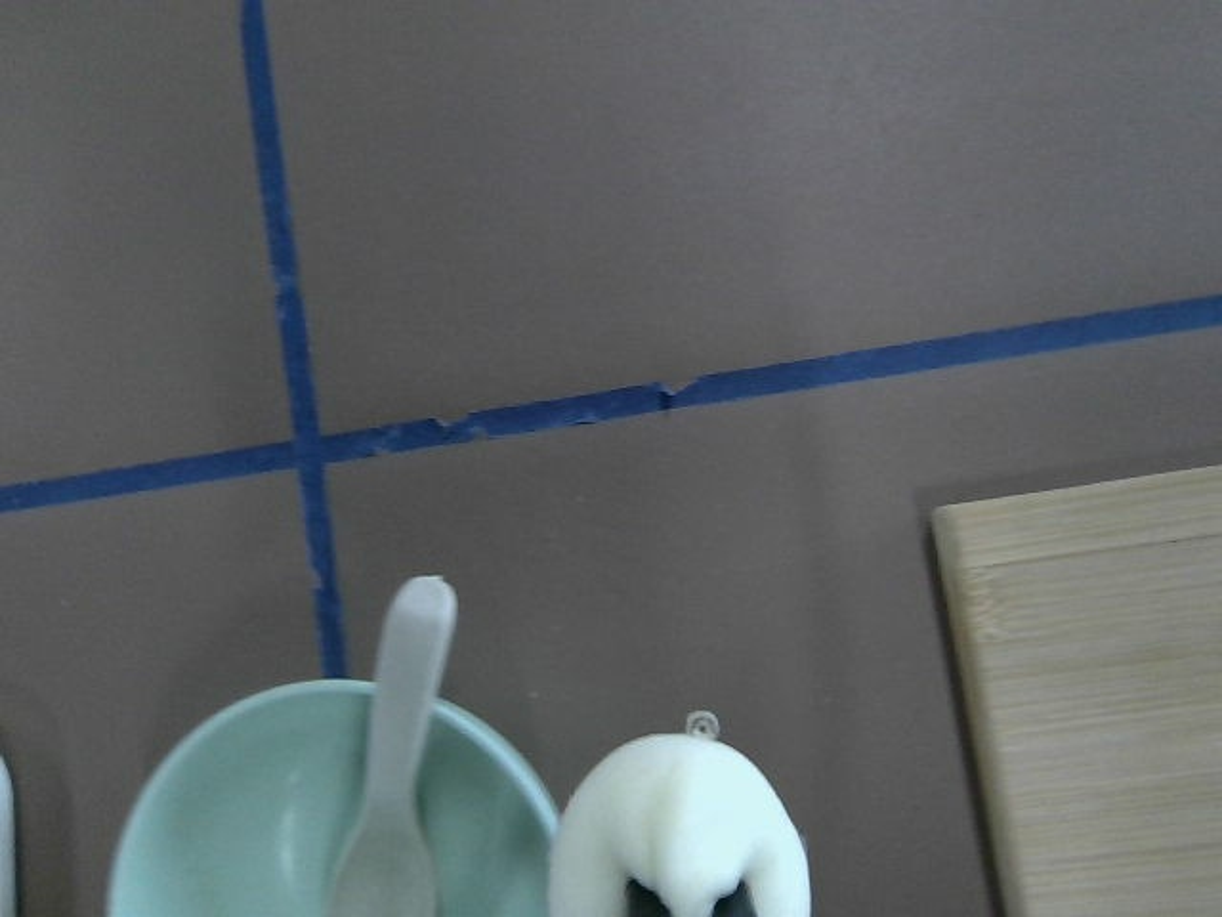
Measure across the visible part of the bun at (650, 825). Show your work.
Actual size ~ 6.3 cm
Opposite edges: (558, 825), (795, 825)
Apparent size = 795 - 558 = 237 px
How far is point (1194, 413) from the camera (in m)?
0.281
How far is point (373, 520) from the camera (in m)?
0.310
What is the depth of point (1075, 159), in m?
0.291
